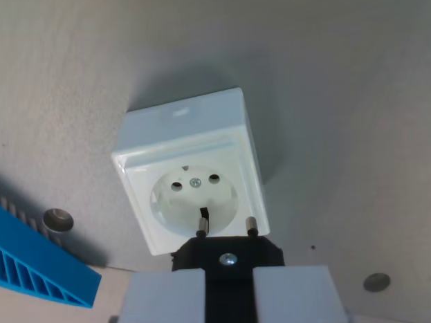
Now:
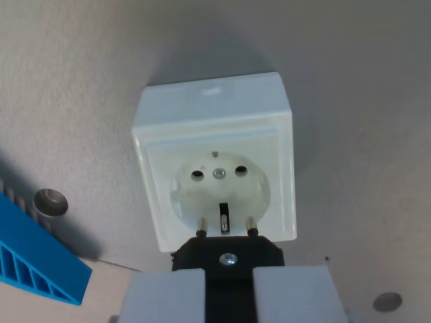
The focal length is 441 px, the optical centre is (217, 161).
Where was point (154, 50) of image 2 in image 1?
[129, 81]
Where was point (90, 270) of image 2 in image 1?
[100, 275]
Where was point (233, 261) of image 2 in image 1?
moved
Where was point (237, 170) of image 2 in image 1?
[211, 178]
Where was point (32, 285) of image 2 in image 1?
[47, 294]
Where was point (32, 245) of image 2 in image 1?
[45, 259]
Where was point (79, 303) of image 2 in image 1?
[91, 306]
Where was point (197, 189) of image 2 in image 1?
[178, 198]
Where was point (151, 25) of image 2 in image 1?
[123, 60]
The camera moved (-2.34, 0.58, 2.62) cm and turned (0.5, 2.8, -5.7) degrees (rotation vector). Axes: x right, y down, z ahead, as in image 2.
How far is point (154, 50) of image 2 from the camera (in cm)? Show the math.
In image 1: (129, 81)
Lens distortion: small
Without the rotation = (129, 81) rotated by (-0.5, -2.8, 5.7) degrees = (115, 75)
Disparity in x = 115 - 154 = -39 px
Pixels from centre = 115 - 217 = -102 px
Depth = (focal length × move right - pixels from centre × move ahead) / disparity = (441 × (-2.34) - (-102) × 2.62) / (-39) = (-1031.94 - (-267.24)) / (-39) = -764.7 / (-39) = 19.6 cm
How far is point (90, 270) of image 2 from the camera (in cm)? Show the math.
In image 1: (100, 275)
Lens distortion: small
Without the rotation = (100, 275) rotated by (-0.5, -2.8, 5.7) degrees = (65, 267)
Disparity in x = 65 - 90 = -25 px
Pixels from centre = 65 - 217 = -152 px
Depth = (focal length × move right - pixels from centre × move ahead) / disparity = (441 × (-2.34) - (-152) × 2.62) / (-25) = (-1031.94 - (-398.24)) / (-25) = -633.7 / (-25) = 25.3 cm
